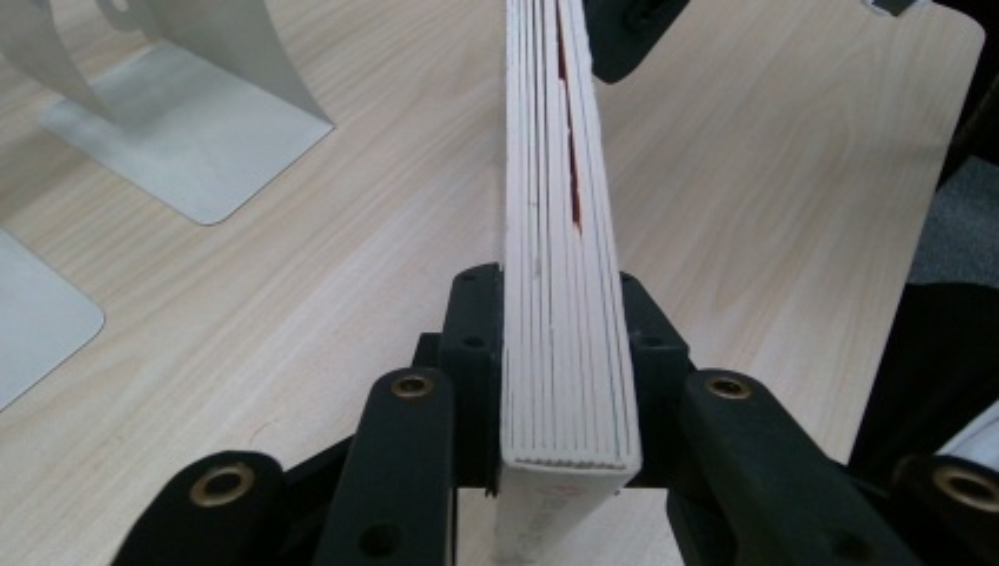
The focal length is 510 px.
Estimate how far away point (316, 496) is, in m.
0.07
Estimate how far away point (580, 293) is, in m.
0.08
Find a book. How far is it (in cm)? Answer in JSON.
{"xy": [571, 444], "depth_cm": 6.8}
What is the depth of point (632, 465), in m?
0.07
